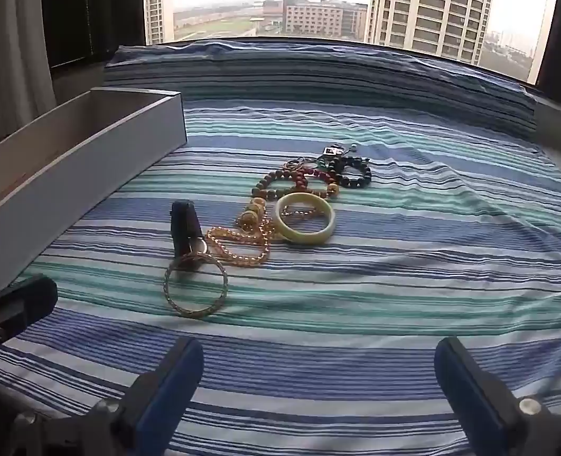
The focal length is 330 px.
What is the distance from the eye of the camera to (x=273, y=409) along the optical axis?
0.231 m

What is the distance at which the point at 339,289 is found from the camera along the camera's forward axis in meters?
0.323

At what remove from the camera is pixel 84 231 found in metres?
0.397

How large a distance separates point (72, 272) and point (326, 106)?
618 mm

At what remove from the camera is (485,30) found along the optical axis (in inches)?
27.14

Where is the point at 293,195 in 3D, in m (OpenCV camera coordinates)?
(0.017, -0.042, 0.414)

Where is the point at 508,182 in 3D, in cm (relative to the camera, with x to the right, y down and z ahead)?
(42.3, -9.3, 49.4)

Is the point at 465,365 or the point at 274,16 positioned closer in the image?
the point at 465,365

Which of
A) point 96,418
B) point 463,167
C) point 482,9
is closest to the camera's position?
point 96,418

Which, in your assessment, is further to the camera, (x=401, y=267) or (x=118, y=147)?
(x=118, y=147)

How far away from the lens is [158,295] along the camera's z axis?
1.044 feet

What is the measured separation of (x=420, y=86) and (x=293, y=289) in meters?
0.633

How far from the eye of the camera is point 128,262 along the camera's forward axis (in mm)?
353

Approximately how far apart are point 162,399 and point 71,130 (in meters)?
0.747

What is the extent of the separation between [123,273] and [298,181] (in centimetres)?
25.8

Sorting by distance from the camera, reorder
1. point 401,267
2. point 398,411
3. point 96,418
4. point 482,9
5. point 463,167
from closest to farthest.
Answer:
1. point 96,418
2. point 398,411
3. point 401,267
4. point 463,167
5. point 482,9

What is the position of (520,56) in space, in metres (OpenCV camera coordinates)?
(0.726, -0.559, 0.703)

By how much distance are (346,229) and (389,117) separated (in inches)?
16.12

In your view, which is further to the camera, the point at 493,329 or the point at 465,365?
the point at 493,329

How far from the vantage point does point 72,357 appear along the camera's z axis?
25.6 cm

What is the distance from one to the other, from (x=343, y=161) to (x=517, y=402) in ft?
1.561

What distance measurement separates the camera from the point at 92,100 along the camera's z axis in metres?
0.624

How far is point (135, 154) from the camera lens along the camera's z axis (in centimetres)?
47.7
